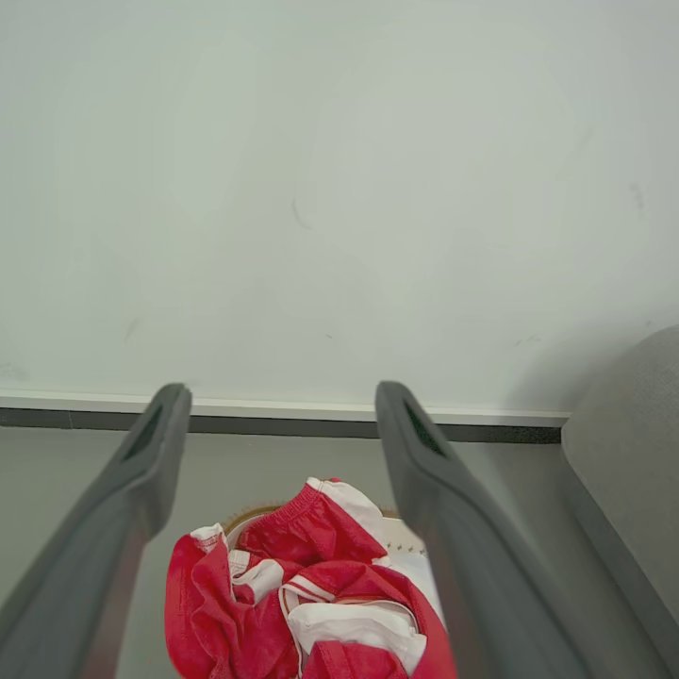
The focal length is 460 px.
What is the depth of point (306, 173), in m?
0.539
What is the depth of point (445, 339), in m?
0.690
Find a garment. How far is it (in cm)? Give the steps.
Location: (290, 606)
Edge pixels: (168, 578), (409, 578)
Size in pixels = 409 - 168 = 241 px
True size ≈ 22.5 cm
Depth = focal length · true size / size in pixels = 460 · 22.5 / 241 = 42.9 cm
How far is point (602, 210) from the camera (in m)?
0.584
